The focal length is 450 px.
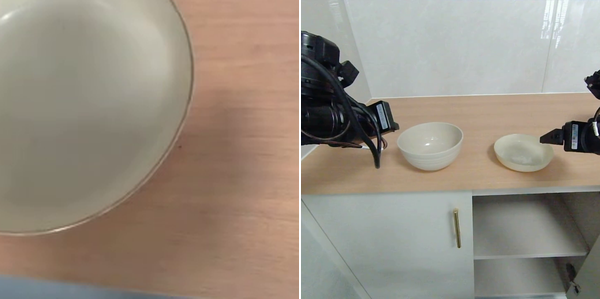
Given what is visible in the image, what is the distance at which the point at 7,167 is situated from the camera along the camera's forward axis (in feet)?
0.71

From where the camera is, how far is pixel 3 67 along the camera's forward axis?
0.23 m

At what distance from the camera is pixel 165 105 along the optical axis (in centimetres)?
21.0

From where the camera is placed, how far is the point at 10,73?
231 millimetres

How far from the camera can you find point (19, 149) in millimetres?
219

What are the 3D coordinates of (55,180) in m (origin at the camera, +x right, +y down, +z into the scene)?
(-0.045, 0.015, 0.210)

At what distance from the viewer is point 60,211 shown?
0.659ft

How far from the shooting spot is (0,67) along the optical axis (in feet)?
0.76

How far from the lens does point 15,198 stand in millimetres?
209

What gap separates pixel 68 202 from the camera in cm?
20.4
